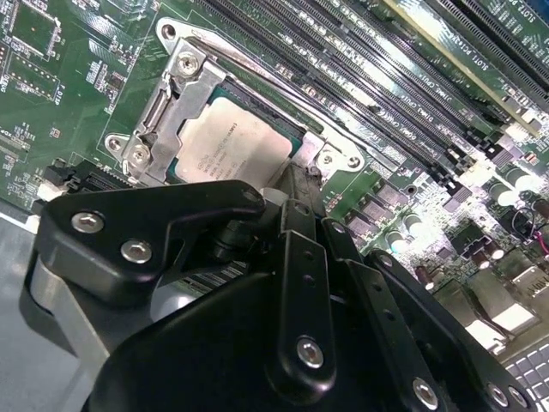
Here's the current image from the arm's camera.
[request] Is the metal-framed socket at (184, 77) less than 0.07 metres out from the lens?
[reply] nope
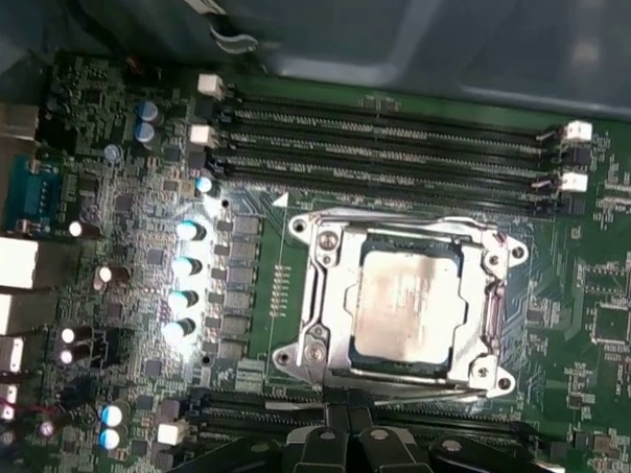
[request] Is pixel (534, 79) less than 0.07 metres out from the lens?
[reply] nope
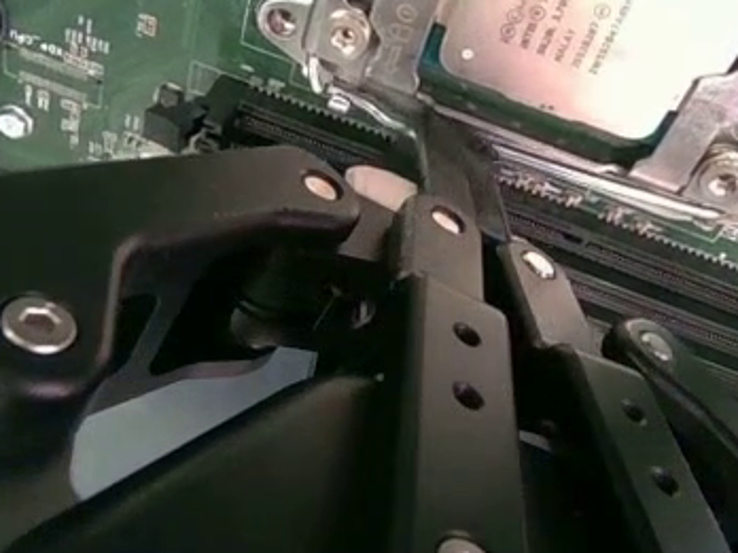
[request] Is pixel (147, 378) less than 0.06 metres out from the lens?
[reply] nope
